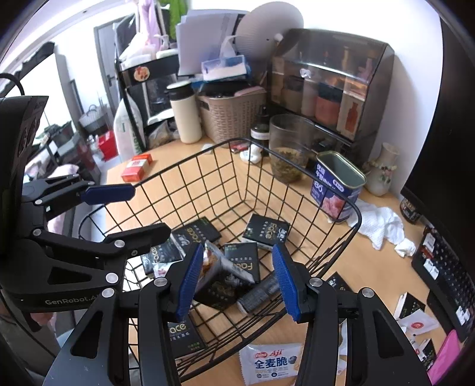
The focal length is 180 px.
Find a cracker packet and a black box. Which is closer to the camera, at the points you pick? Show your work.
Cracker packet: at (263, 355), depth ≈ 14.8 cm
Black box: at (266, 231), depth ≈ 26.0 cm
Depths: 14.8 < 26.0
Answer: cracker packet
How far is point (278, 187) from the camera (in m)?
0.360
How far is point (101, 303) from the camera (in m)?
0.052
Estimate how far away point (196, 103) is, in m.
0.444
